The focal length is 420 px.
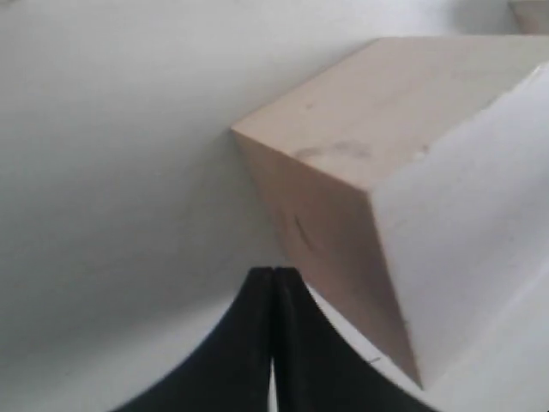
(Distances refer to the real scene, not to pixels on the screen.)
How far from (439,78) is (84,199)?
0.118 metres

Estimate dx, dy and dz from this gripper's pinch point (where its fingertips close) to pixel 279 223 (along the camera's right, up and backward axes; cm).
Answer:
(0.1, 1.7, -5.1)

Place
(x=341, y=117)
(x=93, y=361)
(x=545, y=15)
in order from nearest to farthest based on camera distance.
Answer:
(x=341, y=117) < (x=93, y=361) < (x=545, y=15)

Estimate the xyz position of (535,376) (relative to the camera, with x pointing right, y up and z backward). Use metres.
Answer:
(0.231, -0.167, -0.374)

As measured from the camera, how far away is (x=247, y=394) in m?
0.062

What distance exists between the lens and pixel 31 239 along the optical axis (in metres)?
0.138

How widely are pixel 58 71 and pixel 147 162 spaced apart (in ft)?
0.127

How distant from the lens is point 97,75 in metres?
0.133

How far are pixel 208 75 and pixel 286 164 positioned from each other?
0.050 meters

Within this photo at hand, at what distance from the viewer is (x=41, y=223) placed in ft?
0.452

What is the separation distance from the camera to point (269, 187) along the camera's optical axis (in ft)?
0.502

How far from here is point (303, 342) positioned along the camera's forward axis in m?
0.079

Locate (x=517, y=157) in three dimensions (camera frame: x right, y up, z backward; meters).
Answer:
(0.065, 0.008, -0.113)

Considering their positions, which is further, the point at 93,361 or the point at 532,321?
the point at 532,321

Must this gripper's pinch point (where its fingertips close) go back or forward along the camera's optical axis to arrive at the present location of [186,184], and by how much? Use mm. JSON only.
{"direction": "forward", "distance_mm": 38}

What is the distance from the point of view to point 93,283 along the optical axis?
15.2 cm

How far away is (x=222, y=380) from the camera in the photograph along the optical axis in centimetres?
6.6

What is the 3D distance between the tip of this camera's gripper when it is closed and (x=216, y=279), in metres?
0.064

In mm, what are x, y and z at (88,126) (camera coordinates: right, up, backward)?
(-59, 19, -136)

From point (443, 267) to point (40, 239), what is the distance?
12.3 cm

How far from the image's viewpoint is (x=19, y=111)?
0.126 m

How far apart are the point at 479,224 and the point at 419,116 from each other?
1.32 inches

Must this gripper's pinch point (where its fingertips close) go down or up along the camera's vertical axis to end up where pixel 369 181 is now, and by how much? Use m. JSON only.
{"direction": "up", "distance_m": 0.033}

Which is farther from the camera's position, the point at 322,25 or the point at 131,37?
the point at 322,25

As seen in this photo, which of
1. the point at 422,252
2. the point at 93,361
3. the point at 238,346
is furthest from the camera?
the point at 93,361

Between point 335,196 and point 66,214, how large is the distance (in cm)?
9.2

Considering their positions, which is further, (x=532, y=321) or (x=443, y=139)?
(x=532, y=321)
